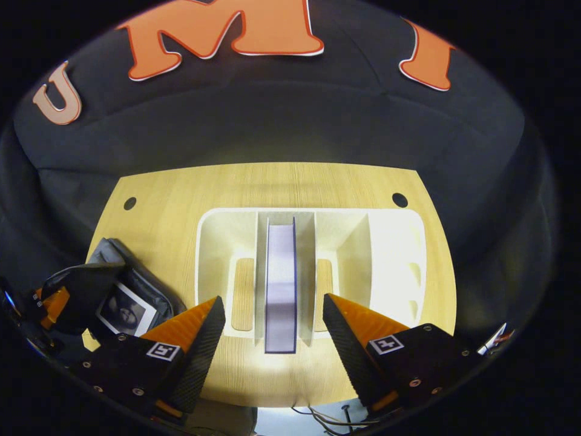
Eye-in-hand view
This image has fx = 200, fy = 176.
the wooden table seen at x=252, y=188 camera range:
533 mm
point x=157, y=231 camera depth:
453 mm
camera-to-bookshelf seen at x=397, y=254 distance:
273 mm
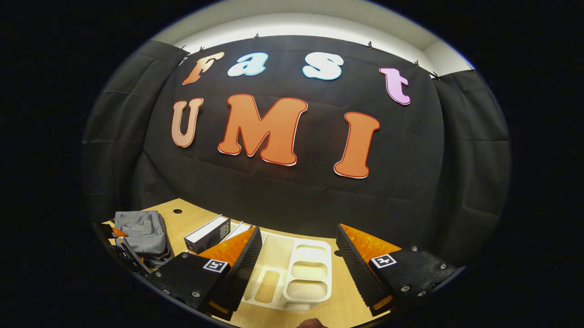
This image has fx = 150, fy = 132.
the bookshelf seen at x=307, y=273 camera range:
253 mm
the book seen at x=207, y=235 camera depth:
245 mm
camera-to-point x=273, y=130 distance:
572 mm
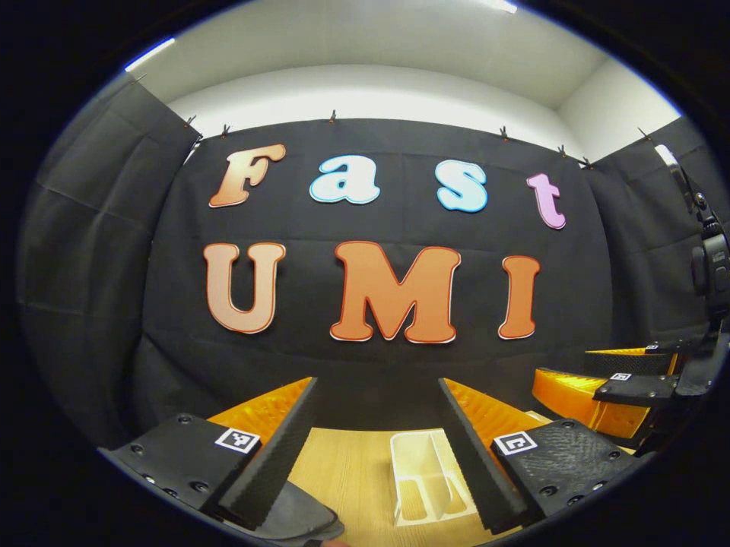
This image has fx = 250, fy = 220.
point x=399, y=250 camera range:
747 mm
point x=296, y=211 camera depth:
765 mm
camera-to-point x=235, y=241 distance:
752 mm
